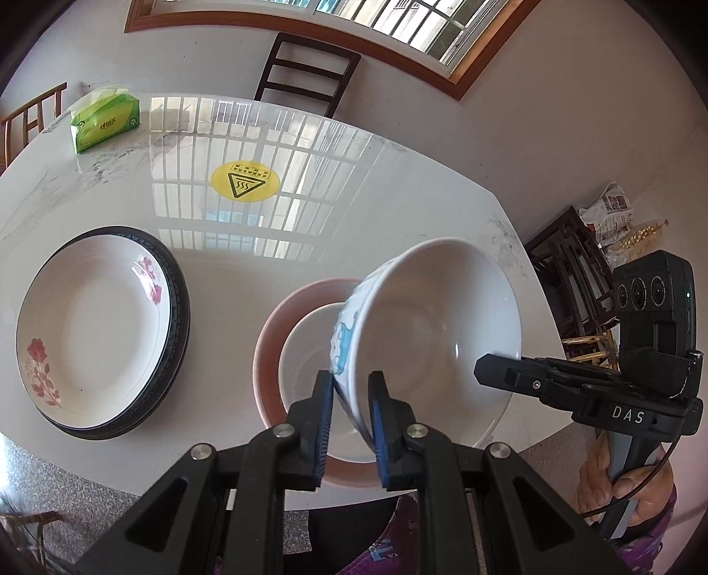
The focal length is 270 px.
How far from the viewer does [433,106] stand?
3.200ft

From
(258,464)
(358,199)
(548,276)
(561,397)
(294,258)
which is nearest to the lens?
(258,464)

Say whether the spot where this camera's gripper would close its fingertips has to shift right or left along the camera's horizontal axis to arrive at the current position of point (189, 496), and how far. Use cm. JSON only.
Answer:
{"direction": "left", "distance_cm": 3.8}

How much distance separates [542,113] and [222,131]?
158.9 centimetres

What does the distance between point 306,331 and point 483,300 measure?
110 millimetres

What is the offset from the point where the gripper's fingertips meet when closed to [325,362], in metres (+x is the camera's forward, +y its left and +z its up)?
(0.037, 0.014, -0.001)

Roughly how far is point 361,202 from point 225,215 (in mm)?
208

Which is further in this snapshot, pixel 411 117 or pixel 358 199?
pixel 411 117

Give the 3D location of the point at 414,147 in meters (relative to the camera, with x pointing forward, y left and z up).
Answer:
(1.184, -0.333, 0.803)

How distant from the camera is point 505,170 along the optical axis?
4.339 feet

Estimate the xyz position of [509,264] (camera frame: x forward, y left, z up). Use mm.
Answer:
(531, -358, 93)

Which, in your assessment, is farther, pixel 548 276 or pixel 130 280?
pixel 548 276

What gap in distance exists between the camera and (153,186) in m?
0.259

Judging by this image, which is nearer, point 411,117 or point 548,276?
point 411,117

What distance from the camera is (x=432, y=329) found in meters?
0.167

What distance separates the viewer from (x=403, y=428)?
0.262 ft

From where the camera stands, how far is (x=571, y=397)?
9.7 cm

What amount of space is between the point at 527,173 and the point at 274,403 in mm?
1916

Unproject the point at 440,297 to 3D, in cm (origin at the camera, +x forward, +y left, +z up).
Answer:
(16.1, -5.6, 0.5)

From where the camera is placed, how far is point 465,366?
160mm

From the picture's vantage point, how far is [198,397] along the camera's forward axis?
0.190 m

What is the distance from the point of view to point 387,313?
0.531 ft

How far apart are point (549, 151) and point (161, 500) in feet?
6.519

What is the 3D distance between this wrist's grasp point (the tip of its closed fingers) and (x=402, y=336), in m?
0.049

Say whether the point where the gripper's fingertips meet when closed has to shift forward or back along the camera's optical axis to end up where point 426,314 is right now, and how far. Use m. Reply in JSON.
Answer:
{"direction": "forward", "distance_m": 0.035}

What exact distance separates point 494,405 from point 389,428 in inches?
3.64

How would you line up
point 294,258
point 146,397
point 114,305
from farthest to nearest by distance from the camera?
point 294,258 → point 114,305 → point 146,397
